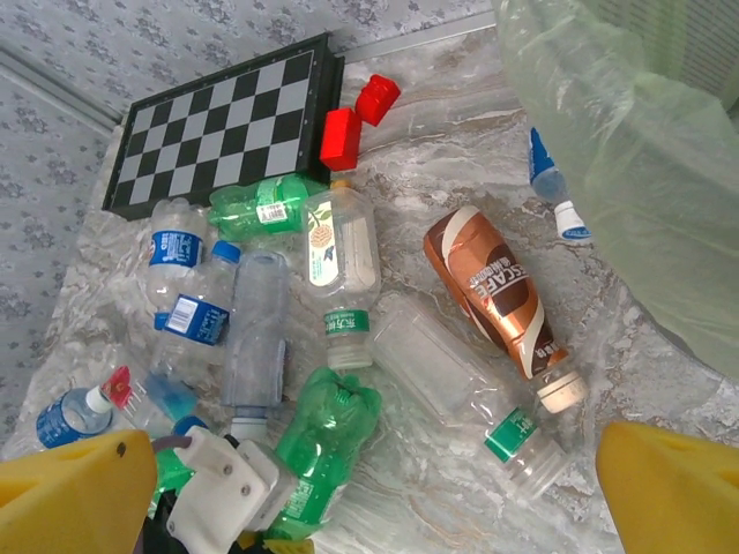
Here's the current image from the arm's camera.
Robot self-check: advance 16 inches in gripper direction; still short of the brown-orange bottle @ (491, 289)? Reply YES or NO. -> NO
tcp to the crushed green bottle @ (323, 444) along the approach axis, how far -> 7.2 inches
Left or right: where is the brown-orange bottle @ (491, 289) relative to the jaws? -> right
Determine whether the crushed green bottle @ (323, 444) is positioned to the right of the gripper in the frame. Reply YES or NO. -> NO
